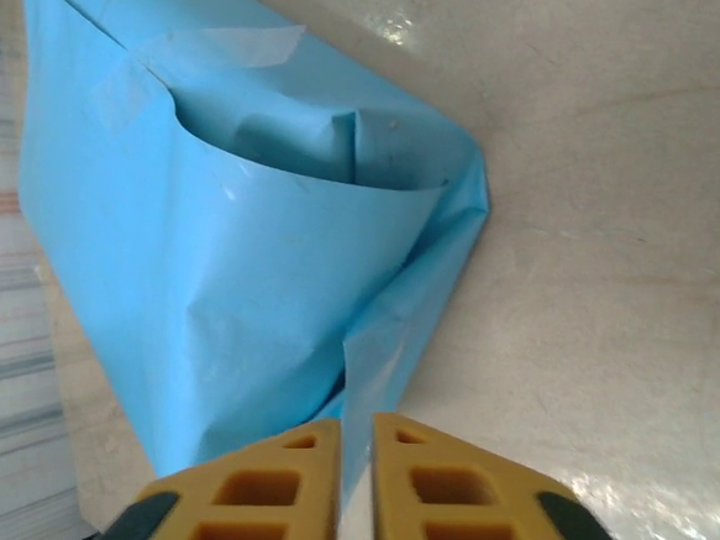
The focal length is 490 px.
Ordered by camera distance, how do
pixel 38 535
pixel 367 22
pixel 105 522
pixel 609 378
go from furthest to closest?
pixel 38 535 → pixel 105 522 → pixel 367 22 → pixel 609 378

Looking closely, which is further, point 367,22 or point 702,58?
point 367,22

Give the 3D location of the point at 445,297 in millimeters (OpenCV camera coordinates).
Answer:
(27, 8, 153)

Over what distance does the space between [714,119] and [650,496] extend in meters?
0.094

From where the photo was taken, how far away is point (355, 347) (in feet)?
0.416

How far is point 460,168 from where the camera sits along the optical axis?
0.465 ft

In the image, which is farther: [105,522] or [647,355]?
[105,522]

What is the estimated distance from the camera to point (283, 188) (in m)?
0.106

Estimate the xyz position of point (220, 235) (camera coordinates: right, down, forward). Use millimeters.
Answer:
(-33, -8, 114)

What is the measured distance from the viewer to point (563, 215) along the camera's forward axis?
0.133 meters

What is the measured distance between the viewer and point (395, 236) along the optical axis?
4.87 inches

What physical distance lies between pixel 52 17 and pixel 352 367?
0.588ft

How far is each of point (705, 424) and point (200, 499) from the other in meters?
0.115

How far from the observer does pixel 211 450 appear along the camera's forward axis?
0.144m

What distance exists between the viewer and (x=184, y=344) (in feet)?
0.424

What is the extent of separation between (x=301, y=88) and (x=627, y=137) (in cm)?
8.1

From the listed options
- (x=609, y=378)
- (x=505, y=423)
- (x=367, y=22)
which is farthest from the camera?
(x=367, y=22)

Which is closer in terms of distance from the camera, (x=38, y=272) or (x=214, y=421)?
(x=214, y=421)

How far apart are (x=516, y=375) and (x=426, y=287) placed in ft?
0.136

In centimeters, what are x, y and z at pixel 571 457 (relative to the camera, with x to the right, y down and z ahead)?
(6.1, 5.4, 14.0)

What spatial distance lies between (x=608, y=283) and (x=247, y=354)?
0.096m

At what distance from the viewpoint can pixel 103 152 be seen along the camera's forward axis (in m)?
0.167

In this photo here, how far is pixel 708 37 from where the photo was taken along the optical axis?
0.106 metres
